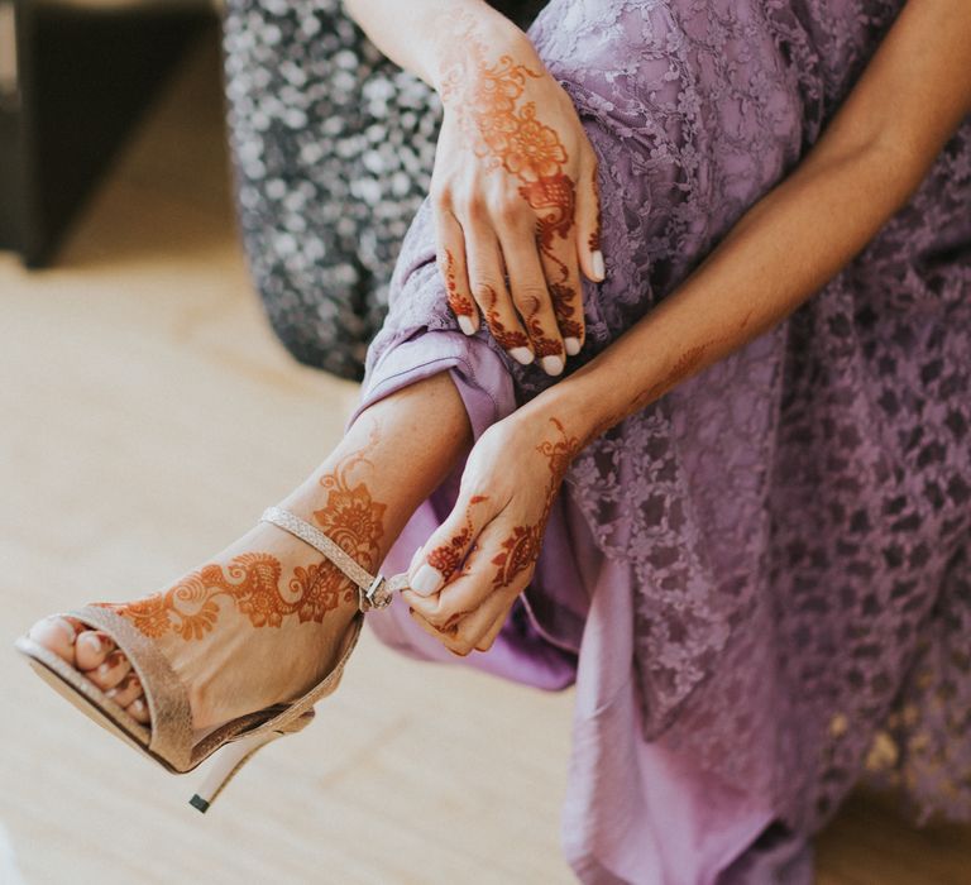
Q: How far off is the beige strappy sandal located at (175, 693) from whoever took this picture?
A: Roughly 103.2 cm.
